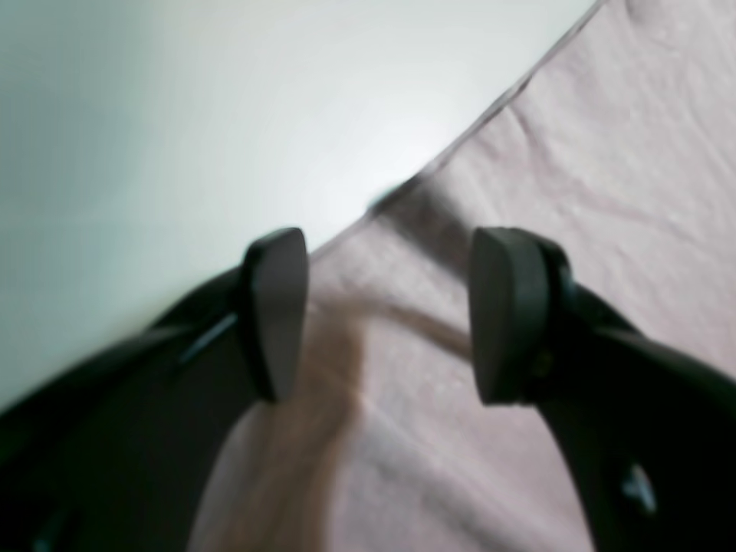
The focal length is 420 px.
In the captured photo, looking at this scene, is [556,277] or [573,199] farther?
[573,199]

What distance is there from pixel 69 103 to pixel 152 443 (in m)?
0.115

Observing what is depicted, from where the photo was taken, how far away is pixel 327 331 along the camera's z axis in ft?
0.460

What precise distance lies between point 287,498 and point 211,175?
10.4 cm

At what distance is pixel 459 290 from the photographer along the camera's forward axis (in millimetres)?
155

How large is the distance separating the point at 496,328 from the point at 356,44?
125 mm

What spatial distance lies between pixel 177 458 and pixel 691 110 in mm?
269

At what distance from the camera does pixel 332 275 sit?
0.144 meters

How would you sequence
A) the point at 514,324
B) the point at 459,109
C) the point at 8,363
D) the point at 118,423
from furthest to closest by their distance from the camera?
1. the point at 459,109
2. the point at 8,363
3. the point at 514,324
4. the point at 118,423

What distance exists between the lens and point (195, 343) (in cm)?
7.1

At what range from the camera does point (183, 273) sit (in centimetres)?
13.1

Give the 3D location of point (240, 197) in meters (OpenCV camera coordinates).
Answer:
(-0.041, -0.026, 0.139)

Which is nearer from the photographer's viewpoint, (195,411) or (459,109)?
(195,411)

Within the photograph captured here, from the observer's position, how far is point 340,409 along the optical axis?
13.8 centimetres

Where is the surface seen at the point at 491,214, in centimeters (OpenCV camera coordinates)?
(5.0, -2.5, 16.4)

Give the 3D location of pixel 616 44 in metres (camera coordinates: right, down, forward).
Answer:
(0.121, -0.113, 0.196)

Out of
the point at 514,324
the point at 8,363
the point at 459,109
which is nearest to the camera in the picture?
the point at 514,324

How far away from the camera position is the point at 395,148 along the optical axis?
157 mm

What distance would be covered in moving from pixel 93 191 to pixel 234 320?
3.18 inches

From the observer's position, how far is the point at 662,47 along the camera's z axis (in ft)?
0.676

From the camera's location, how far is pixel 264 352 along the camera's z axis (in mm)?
86

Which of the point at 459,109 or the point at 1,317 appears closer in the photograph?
the point at 1,317

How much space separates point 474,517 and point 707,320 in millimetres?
151
